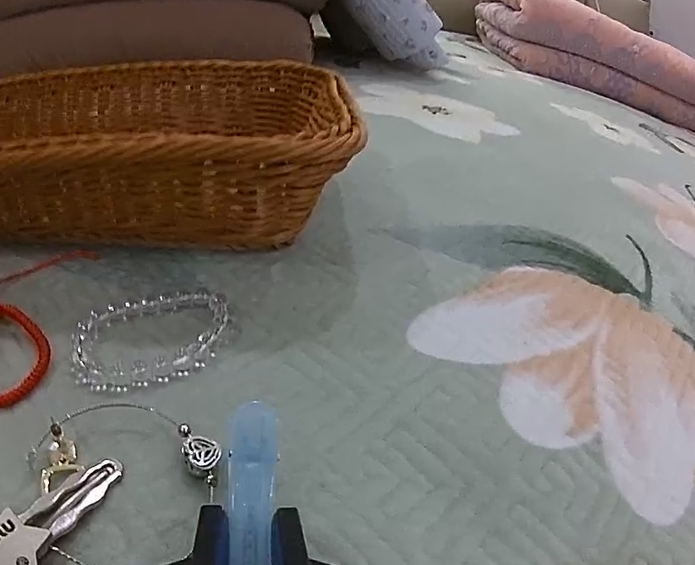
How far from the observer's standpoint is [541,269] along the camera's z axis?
0.905ft

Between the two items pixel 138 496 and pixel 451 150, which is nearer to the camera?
pixel 138 496

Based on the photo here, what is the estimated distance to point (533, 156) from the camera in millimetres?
467

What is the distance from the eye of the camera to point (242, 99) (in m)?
0.348

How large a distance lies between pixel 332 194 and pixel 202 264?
108mm

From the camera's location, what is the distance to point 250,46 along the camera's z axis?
61.6 cm

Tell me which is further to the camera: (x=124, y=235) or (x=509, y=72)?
(x=509, y=72)

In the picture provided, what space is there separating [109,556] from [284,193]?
0.158 meters

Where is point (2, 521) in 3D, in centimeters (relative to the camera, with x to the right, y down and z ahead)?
(-9.0, 6.0, 10.3)

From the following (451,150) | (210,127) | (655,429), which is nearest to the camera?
(655,429)

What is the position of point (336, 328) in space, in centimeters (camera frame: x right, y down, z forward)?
(-0.4, 1.8, 20.7)

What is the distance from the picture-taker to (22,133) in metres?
0.328

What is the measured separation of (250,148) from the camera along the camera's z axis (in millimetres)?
194

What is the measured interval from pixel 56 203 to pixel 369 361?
0.157 metres

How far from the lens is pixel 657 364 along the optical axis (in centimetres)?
22.4

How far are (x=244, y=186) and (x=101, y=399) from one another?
0.341 feet

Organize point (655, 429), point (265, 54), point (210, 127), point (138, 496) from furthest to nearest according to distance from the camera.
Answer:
point (265, 54) → point (210, 127) → point (655, 429) → point (138, 496)

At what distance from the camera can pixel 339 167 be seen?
216 millimetres

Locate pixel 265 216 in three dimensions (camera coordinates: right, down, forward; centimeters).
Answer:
(-3.5, -3.0, 22.9)

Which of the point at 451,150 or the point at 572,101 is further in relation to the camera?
the point at 572,101

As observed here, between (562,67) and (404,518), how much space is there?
1.256 meters

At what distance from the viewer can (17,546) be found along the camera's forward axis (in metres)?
0.099

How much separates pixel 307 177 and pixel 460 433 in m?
0.117
